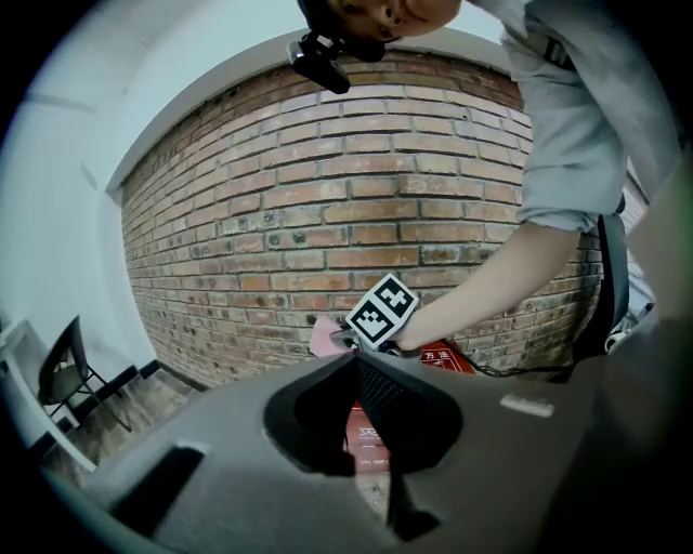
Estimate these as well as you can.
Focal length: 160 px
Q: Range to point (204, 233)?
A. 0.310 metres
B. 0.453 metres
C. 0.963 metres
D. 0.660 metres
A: B. 0.453 metres
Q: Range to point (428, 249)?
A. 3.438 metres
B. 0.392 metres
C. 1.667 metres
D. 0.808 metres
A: B. 0.392 metres
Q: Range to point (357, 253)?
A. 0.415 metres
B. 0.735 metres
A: A. 0.415 metres
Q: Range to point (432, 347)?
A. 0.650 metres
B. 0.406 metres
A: B. 0.406 metres
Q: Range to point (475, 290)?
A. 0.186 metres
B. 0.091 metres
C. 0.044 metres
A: A. 0.186 metres
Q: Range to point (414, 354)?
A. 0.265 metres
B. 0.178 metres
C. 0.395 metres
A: A. 0.265 metres
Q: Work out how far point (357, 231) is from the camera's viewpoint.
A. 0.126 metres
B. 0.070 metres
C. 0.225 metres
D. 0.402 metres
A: D. 0.402 metres
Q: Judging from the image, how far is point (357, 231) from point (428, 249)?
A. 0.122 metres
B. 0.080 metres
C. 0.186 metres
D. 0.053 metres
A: C. 0.186 metres
